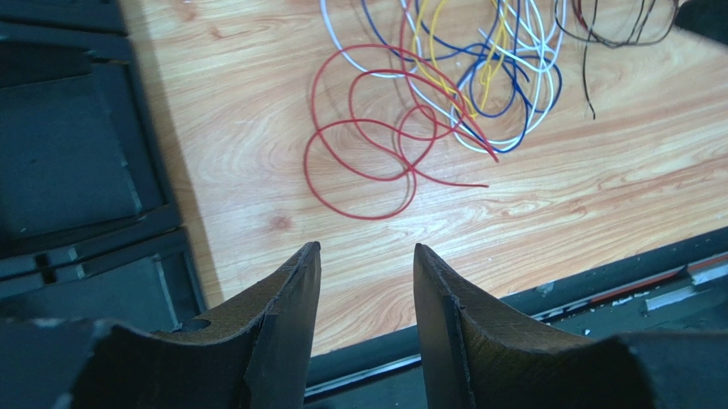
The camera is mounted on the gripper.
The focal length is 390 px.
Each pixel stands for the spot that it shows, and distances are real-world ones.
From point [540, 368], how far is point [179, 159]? about 28.4 cm
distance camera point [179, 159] about 27.7 cm
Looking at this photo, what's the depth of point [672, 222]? about 35.7 cm
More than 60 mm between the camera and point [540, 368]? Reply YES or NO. NO
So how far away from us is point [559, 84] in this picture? about 31.6 cm
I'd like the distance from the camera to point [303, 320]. about 10.8 cm
